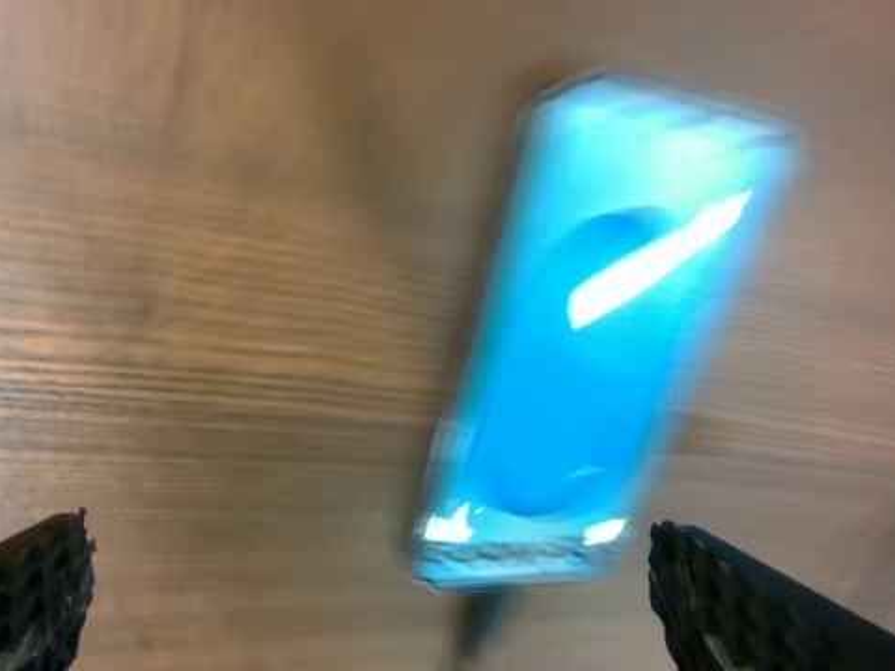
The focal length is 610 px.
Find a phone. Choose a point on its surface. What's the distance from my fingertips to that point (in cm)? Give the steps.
Where the fingertips would meet: pixel (378, 551), depth ≈ 9.5 cm
Phone: pixel (653, 168), depth ≈ 15.3 cm
Forward = object depth - fingertip depth = 15.3 - 9.5 = 5.8 cm
Right of the fingertips ≈ 7.0 cm
Down from the fingertips ≈ -7.7 cm
Straight-line distance = √(forward² + right² + down²) = √(5.8² + 7.0² + (-7.7)²) = 11.9 cm
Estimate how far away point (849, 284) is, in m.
0.21
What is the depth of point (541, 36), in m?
0.14
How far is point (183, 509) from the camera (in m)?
0.16
